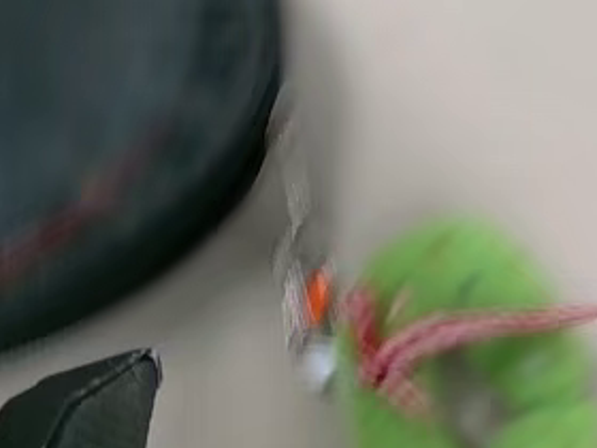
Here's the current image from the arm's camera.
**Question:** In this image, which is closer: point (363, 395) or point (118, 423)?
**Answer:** Point (118, 423)

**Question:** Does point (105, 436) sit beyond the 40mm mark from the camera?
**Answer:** Yes

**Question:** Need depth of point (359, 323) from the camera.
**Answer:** 181mm

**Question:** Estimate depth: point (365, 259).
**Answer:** 194mm

